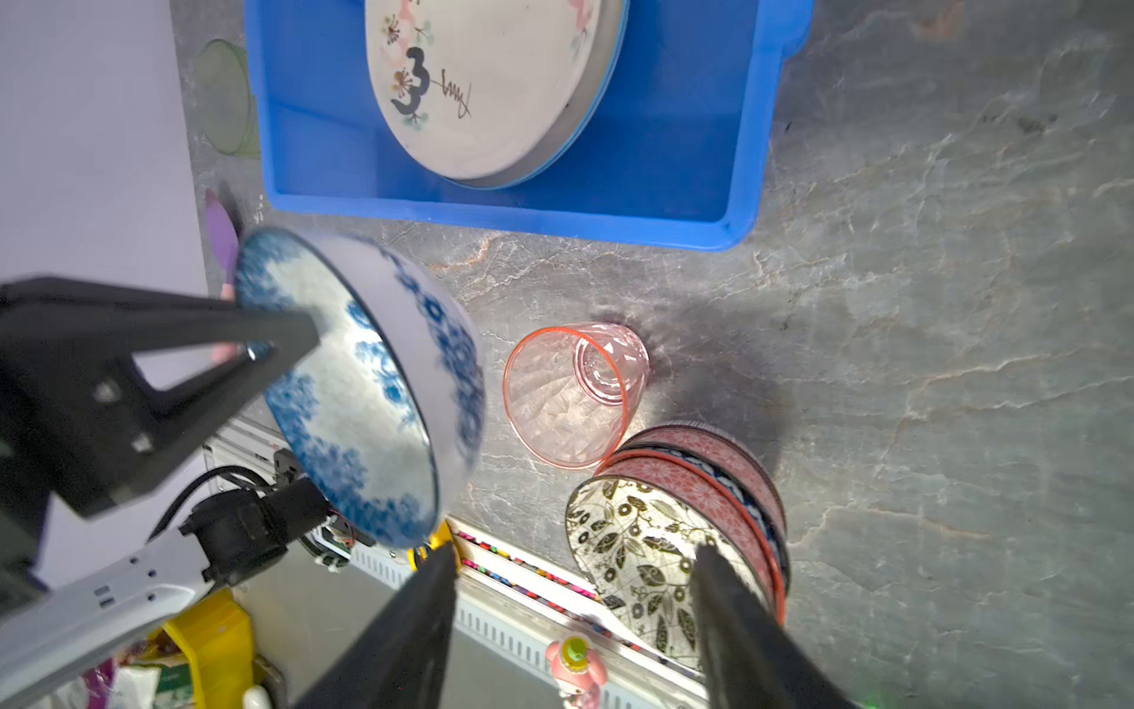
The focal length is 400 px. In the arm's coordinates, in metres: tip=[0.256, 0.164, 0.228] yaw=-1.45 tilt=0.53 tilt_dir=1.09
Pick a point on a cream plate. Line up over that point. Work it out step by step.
Cream plate: pixel (485, 92)
Where the gripper would land: (699, 364)
Offset right in the picture ≈ -0.151 m
Offset up in the picture ≈ 0.182 m
Picture right, in the arm's axes = (cos(yaw), sin(yaw)) = (cos(-1.45), sin(-1.45)) = (0.121, -0.993)
Picture up, in the arm's axes = (-sin(yaw), cos(yaw)) = (0.993, 0.121)
Move = offset right × picture right + offset up × picture up = -0.151 × (0.121, -0.993) + 0.182 × (0.993, 0.121) = (0.162, 0.172) m
New position = tip + move = (0.256, 0.164) + (0.162, 0.172) = (0.418, 0.336) m
Distance to move = √(0.162² + 0.172²) = 0.236 m
Lined up to begin with (within 0.02 m)? 0.236 ≥ 0.02, so no
